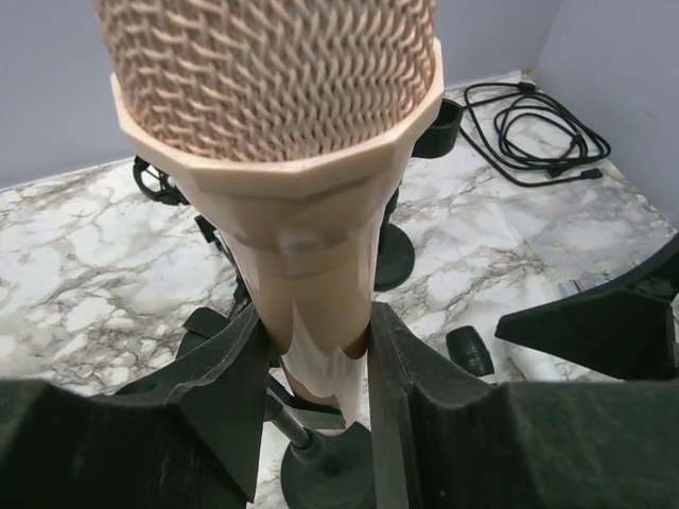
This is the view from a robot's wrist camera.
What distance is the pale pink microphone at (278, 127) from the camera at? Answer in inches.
2.4 inches

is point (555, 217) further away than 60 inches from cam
nope

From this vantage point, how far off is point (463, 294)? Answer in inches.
21.9 inches

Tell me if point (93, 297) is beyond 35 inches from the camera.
nope

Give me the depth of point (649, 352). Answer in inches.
9.1 inches

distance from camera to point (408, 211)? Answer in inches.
24.6 inches

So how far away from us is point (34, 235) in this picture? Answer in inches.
22.5 inches

